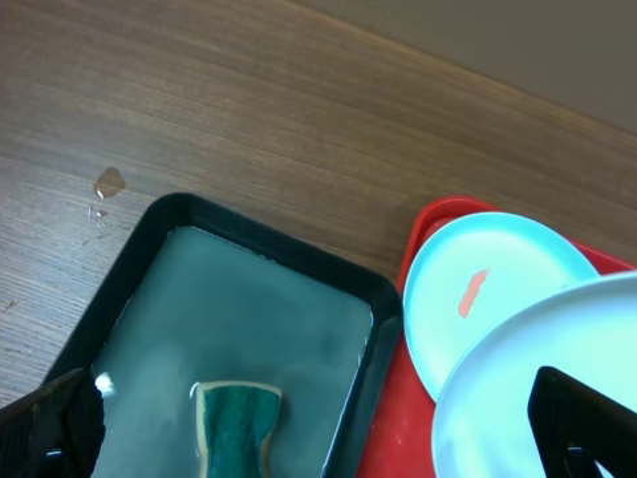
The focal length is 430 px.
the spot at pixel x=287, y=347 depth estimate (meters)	0.308
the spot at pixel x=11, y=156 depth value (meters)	0.323
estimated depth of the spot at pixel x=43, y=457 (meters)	0.079
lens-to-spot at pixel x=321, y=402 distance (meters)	0.298
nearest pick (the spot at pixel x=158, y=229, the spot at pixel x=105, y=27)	spot at pixel x=158, y=229
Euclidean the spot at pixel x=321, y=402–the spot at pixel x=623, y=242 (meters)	0.322
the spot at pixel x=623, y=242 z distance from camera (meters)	0.402
